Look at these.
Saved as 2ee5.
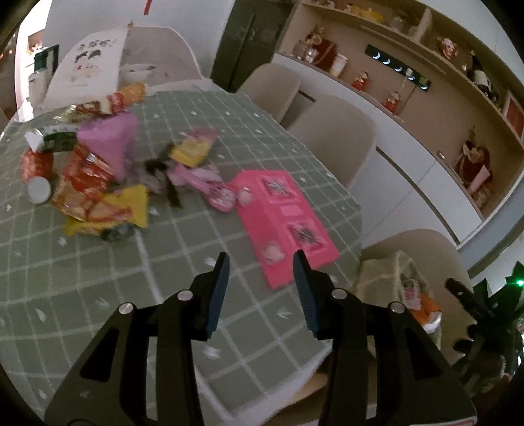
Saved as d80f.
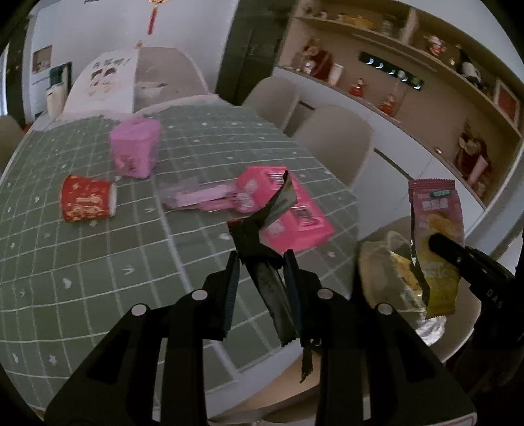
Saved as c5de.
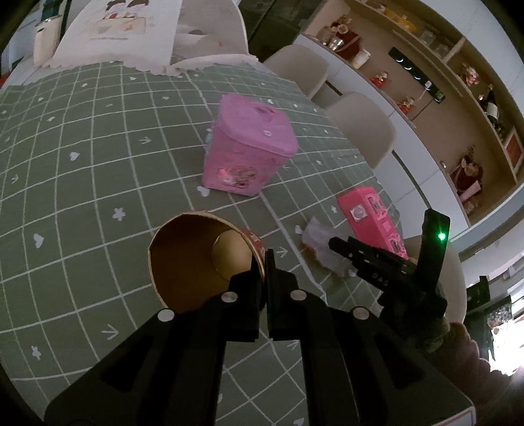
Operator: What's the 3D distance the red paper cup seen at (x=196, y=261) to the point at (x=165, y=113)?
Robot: about 8.9 inches
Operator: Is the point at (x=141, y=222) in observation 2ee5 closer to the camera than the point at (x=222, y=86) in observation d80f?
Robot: yes
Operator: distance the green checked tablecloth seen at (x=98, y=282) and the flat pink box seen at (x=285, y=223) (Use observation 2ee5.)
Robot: about 9.5 inches
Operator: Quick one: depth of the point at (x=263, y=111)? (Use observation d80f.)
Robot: about 45.4 inches
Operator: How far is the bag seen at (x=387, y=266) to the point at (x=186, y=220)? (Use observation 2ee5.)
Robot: about 12.0 inches
